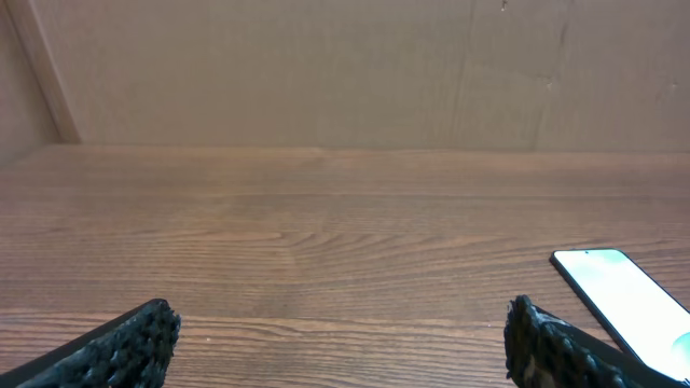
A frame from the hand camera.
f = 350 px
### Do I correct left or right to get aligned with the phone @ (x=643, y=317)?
right

